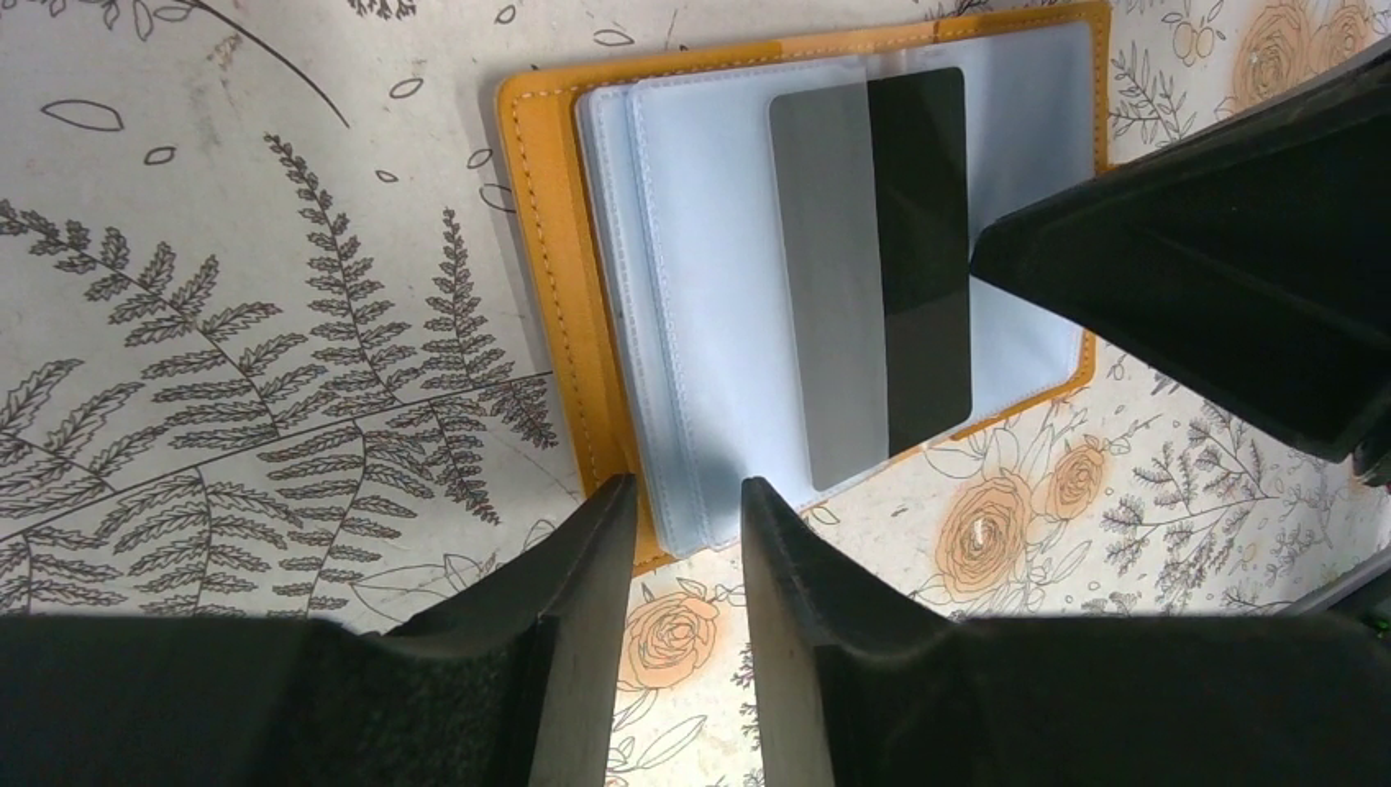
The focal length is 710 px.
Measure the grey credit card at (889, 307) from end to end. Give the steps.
Real size ≈ 8.3 cm
Edge pixels: (864, 84), (905, 448)
Size in the image = √((905 − 864)² + (448 − 84)²) = 366 px
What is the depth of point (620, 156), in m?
0.125
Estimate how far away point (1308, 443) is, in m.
0.129
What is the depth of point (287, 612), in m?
0.128
